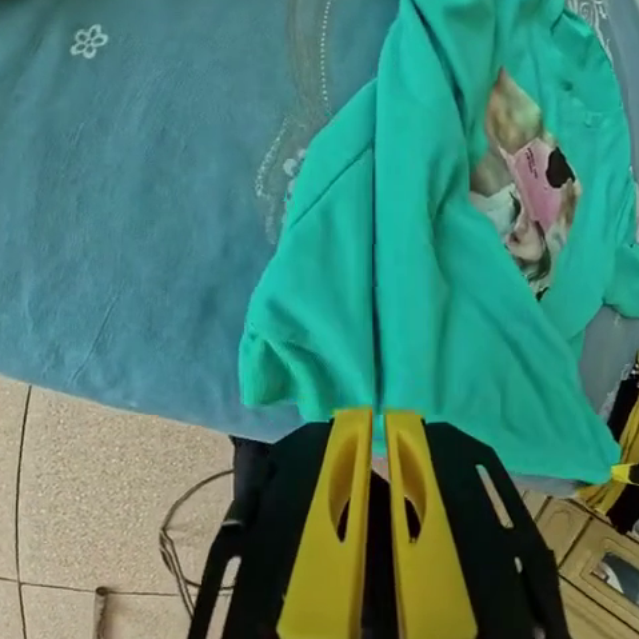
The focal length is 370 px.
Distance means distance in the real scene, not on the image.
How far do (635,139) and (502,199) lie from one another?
0.57 meters

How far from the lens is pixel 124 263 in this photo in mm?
238

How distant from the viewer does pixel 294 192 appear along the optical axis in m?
0.27

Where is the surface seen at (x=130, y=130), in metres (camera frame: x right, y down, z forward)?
(-0.125, -0.130, 0.224)

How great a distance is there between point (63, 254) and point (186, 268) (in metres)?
0.08

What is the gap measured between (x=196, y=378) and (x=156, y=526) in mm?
885

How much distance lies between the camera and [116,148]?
222 mm

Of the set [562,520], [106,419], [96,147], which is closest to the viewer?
[96,147]

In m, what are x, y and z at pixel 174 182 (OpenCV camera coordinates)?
(-0.098, -0.096, 0.245)

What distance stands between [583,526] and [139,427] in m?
2.40

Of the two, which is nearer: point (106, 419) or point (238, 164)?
point (238, 164)

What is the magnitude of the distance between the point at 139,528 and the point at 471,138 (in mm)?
1120

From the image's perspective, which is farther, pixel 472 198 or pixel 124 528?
pixel 124 528

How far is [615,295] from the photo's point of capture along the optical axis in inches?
24.01

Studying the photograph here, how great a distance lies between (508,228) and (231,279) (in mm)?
310

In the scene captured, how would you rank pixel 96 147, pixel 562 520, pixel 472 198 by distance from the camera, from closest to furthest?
1. pixel 96 147
2. pixel 472 198
3. pixel 562 520

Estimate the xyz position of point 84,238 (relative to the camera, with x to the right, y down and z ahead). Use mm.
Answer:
(-151, -60, 223)

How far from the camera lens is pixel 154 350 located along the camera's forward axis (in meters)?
0.26

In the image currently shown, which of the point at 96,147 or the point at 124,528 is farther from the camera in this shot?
the point at 124,528

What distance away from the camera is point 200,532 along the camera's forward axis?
96.3 centimetres

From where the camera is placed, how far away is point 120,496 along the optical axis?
835mm

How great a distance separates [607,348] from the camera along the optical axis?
708 mm

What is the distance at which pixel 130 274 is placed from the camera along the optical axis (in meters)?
0.24
